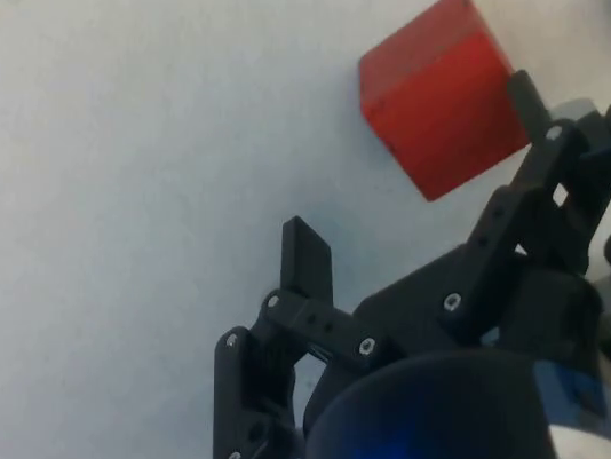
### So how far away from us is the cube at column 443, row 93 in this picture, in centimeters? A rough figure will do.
about 23 centimeters

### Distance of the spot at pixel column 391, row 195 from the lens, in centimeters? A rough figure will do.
about 32 centimeters

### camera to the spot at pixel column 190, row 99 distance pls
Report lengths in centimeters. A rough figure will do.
about 30 centimeters

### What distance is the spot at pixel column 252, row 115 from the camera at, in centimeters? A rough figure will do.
about 30 centimeters

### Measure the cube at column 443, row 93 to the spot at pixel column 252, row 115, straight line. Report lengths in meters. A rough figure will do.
about 0.10 meters

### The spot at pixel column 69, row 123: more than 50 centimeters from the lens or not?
no

